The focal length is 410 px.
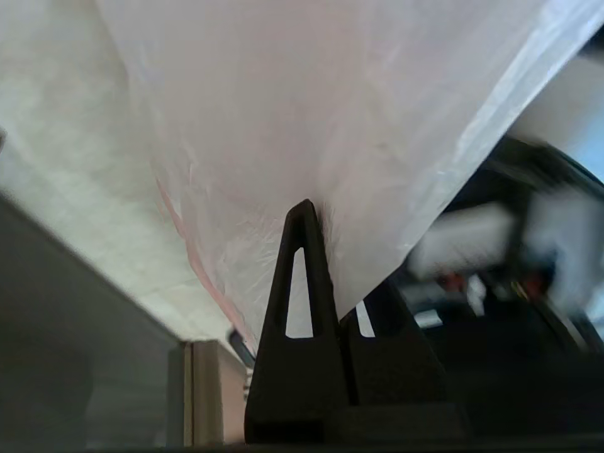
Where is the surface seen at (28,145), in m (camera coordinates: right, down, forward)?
(-0.393, -0.116, 0.572)

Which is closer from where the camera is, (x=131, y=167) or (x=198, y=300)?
(x=131, y=167)

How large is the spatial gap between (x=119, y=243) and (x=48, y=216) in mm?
131

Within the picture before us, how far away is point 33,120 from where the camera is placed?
1.783ft

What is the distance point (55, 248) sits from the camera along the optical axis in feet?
2.36

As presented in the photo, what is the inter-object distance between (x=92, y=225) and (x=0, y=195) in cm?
14.7

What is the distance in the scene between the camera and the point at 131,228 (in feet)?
2.45

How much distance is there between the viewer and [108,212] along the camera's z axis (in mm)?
703

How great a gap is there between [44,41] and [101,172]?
0.22 meters

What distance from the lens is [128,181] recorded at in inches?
26.06

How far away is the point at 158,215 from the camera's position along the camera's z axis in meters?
0.74

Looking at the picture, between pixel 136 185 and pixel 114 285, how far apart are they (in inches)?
11.60

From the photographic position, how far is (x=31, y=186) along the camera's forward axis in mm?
630

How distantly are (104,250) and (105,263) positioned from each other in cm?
4.4

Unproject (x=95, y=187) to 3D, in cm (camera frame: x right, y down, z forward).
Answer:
(-33.8, -6.5, 65.7)

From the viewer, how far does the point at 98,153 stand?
0.61m

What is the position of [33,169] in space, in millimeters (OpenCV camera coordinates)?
(-408, -87, 606)

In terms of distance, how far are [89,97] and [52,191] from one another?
0.20 metres

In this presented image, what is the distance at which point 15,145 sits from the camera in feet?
1.86
